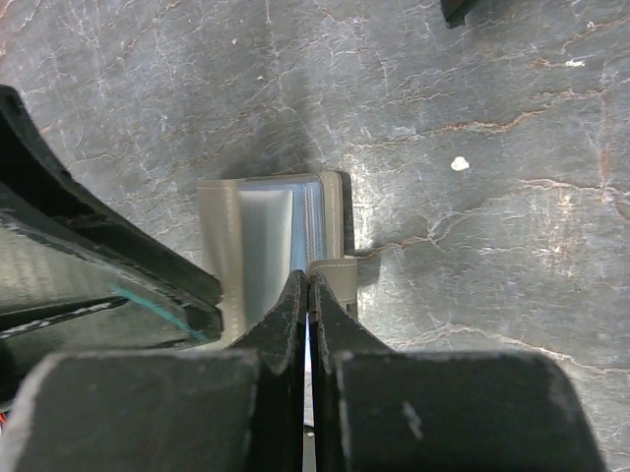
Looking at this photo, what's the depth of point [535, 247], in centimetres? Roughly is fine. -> The camera sees point [535, 247] at a depth of 16 centimetres.
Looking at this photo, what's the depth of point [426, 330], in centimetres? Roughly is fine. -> The camera sees point [426, 330] at a depth of 19 centimetres.
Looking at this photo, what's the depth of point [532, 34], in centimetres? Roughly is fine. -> The camera sees point [532, 34] at a depth of 15 centimetres.
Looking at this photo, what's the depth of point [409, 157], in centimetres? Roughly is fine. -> The camera sees point [409, 157] at a depth of 18 centimetres.
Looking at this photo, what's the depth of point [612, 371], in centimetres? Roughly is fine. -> The camera sees point [612, 371] at a depth of 16 centimetres.
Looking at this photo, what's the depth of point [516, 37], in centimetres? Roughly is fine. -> The camera sees point [516, 37] at a depth of 16 centimetres.
